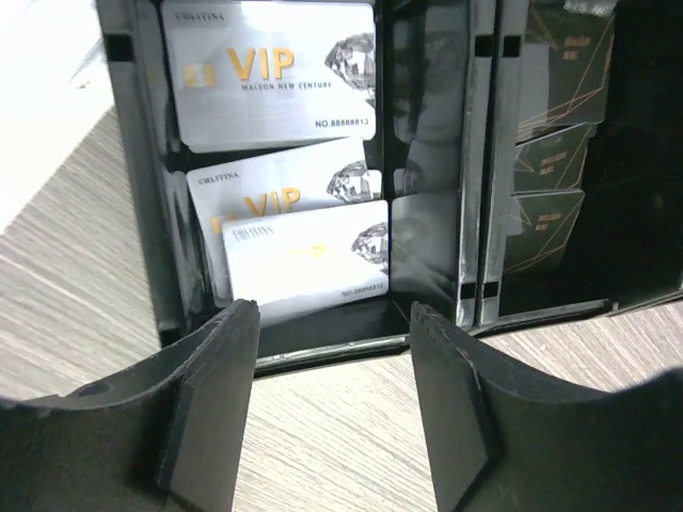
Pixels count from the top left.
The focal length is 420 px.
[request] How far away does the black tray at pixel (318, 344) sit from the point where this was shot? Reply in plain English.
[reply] The black tray at pixel (318, 344) sits 199mm from the camera.
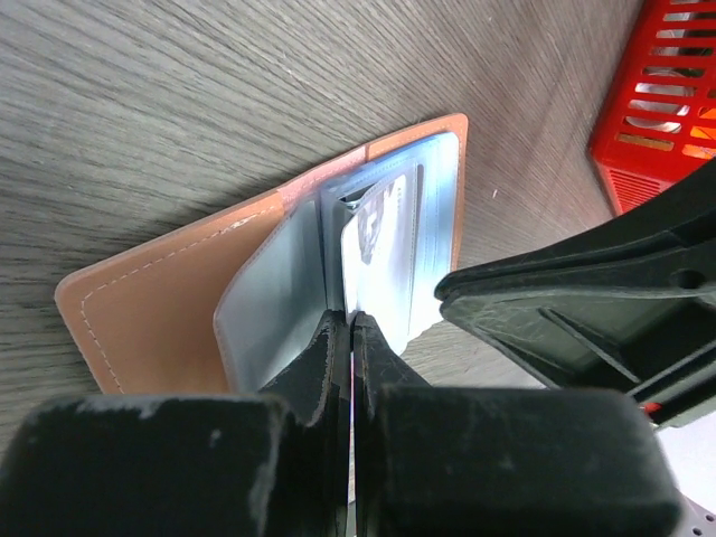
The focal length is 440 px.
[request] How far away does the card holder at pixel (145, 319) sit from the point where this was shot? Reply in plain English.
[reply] The card holder at pixel (145, 319) sits 104mm from the camera.
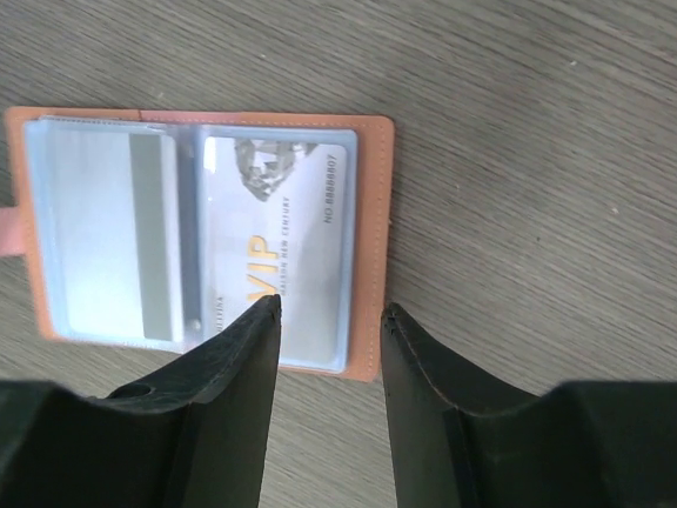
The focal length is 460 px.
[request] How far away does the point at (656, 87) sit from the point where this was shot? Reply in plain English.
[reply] The point at (656, 87) sits 150mm from the camera.
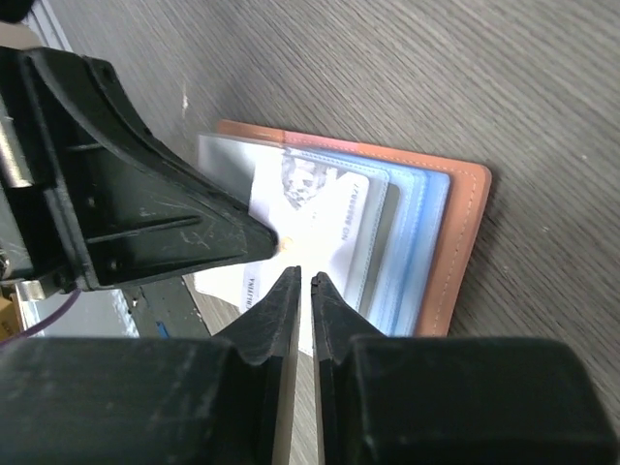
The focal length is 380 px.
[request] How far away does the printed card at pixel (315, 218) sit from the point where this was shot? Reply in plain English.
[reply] The printed card at pixel (315, 218) sits 165mm from the camera.
